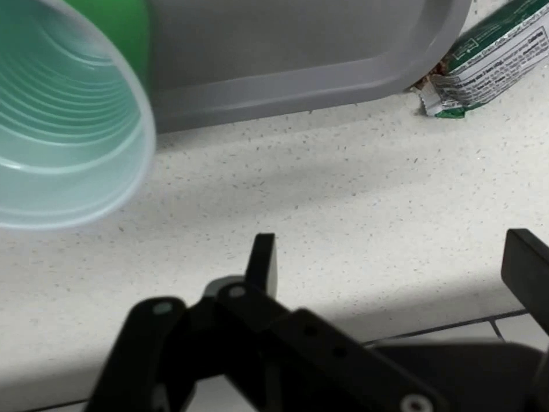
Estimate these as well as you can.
**Of the two, the green-and-white wrapped bar @ x=515, y=54 and point x=544, y=124, which is closest to the camera?**
The green-and-white wrapped bar @ x=515, y=54

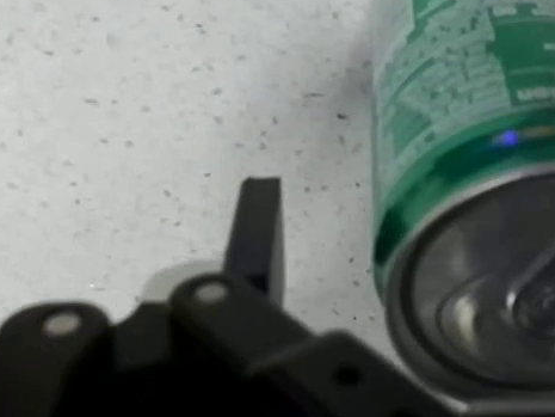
**Of the two, point x=125, y=231 and point x=479, y=84, which is closest to the camera?**
Point x=479, y=84

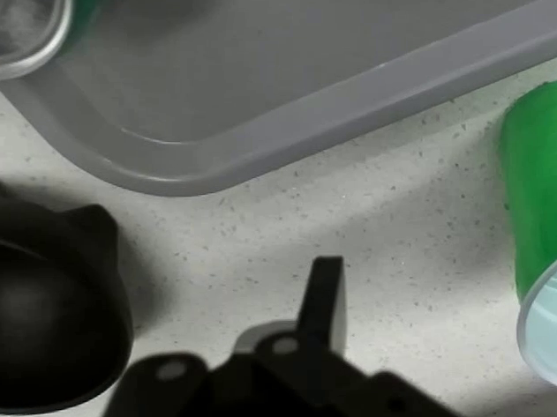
**Of the two, point x=299, y=240 and point x=444, y=5, which is closest to the camera?**
Point x=444, y=5

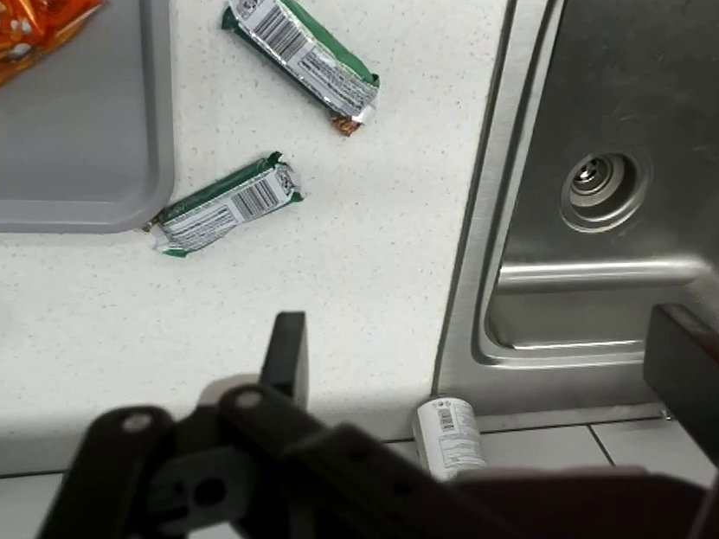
**Of the two, point x=457, y=531 and point x=358, y=73, which is closest to the camera?**
Point x=457, y=531

